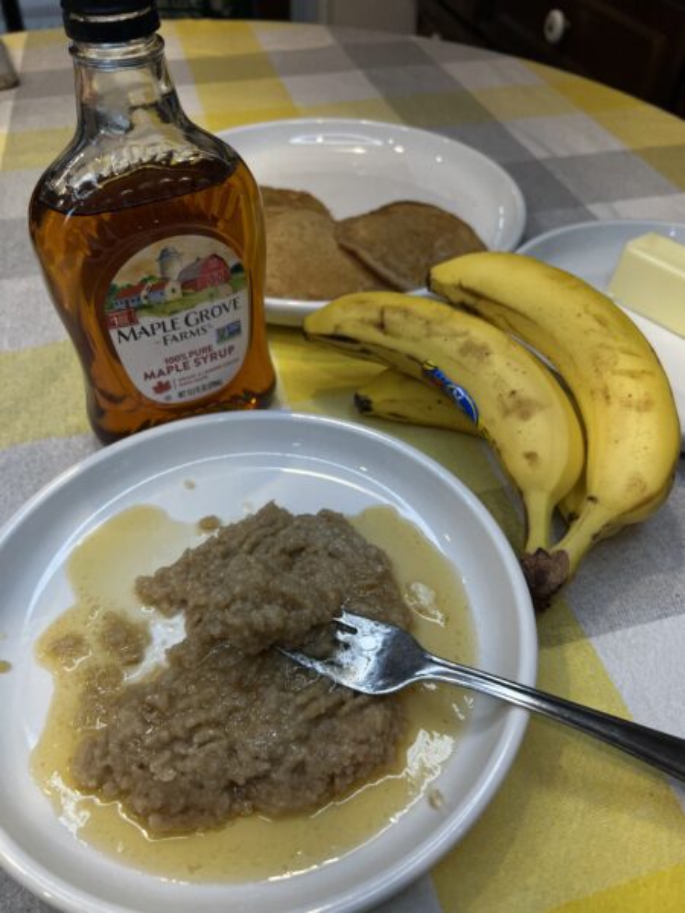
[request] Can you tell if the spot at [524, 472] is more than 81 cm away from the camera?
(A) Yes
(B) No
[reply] B
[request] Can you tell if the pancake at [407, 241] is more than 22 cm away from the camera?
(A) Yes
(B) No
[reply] A
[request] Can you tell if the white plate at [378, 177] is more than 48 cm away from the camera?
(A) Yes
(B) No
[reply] A
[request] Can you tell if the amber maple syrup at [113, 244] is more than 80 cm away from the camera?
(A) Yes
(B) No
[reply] B
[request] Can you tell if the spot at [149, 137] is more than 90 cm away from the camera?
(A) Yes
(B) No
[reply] B
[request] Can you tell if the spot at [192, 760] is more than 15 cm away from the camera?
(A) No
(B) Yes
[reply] B
